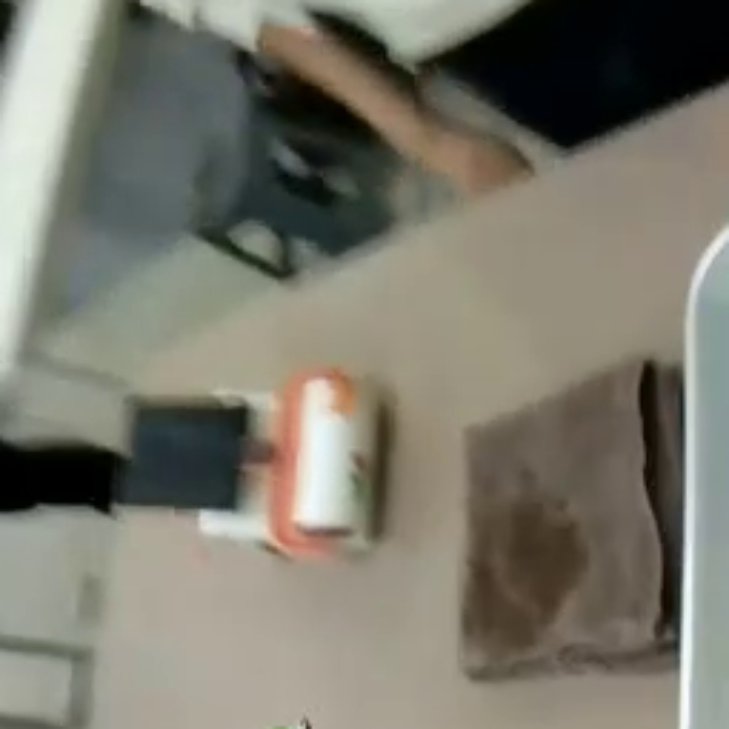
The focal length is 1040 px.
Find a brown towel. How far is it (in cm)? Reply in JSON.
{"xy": [576, 475], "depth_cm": 56.1}
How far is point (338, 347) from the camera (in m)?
0.810
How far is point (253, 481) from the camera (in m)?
0.717
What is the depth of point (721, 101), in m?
0.552
